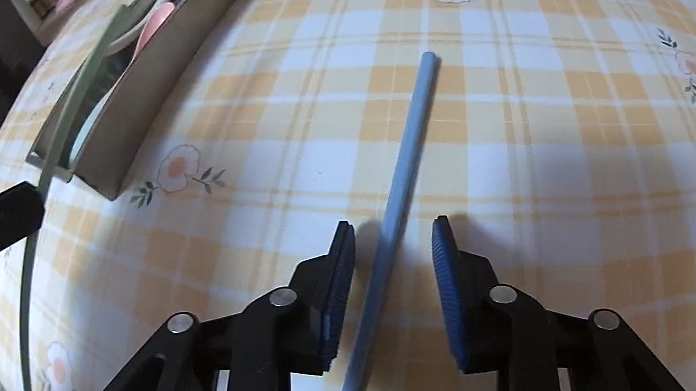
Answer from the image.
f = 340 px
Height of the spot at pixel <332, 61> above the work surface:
0.0 cm
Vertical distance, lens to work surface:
12.8 cm
